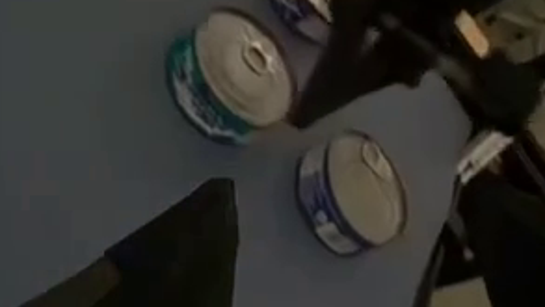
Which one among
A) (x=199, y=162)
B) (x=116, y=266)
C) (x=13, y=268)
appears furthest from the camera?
(x=199, y=162)

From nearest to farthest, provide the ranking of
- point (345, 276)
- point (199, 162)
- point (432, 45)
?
point (432, 45) < point (199, 162) < point (345, 276)

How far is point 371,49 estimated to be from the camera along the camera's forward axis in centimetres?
32.3

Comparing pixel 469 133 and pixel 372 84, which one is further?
pixel 469 133

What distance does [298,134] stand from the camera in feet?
1.471

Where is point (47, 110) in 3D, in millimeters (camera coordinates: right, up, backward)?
(-116, 23, -316)

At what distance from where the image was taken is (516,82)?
29.9cm

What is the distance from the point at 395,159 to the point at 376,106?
0.050m

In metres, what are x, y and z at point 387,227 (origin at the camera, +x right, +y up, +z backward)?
(0.082, -0.052, -0.426)

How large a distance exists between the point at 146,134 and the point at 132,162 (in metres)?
0.021

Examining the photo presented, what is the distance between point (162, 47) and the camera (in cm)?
38.8

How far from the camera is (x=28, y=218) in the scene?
289 millimetres

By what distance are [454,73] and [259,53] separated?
0.136m

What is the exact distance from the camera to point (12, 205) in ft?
0.938

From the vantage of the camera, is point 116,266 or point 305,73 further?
point 305,73

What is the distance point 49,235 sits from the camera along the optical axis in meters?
0.293

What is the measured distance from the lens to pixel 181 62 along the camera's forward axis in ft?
1.235

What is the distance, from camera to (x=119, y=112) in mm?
346

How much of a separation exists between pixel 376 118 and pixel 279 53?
152mm

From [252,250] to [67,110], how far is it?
13.7cm

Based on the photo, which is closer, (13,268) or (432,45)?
(13,268)

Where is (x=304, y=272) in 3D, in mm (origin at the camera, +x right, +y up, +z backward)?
(21, -77, -401)

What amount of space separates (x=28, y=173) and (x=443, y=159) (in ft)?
1.339
